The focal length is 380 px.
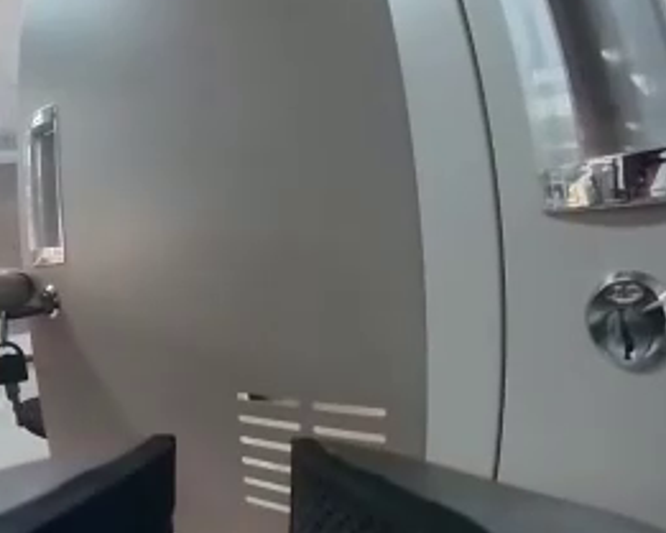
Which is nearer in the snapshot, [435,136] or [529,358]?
[529,358]

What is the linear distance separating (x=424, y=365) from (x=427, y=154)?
0.076 meters

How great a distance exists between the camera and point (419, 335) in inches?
5.42

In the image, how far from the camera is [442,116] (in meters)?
0.123

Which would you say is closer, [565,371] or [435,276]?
[565,371]

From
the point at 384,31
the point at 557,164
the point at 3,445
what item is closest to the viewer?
the point at 557,164

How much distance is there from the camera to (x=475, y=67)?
0.110m

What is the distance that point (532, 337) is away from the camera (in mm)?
106

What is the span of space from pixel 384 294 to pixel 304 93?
0.084 m

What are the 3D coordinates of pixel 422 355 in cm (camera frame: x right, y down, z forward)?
(3.2, 3.1, 13.8)

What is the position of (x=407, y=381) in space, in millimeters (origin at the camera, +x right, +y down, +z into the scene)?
(29, 43, 145)

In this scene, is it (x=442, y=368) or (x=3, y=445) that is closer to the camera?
(x=442, y=368)

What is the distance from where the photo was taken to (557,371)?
0.327 ft

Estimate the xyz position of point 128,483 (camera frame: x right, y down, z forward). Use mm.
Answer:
(-42, 48, 69)

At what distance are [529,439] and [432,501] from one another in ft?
0.170

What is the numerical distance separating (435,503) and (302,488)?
0.130 ft

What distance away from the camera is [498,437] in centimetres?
11.6

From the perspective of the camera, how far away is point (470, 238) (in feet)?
0.397

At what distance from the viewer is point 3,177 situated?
9.556ft

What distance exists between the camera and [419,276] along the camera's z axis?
14.7cm

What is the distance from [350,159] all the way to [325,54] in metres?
0.042

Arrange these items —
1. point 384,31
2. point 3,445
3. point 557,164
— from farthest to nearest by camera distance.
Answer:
point 3,445, point 384,31, point 557,164

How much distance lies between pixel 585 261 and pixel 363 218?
0.075 meters
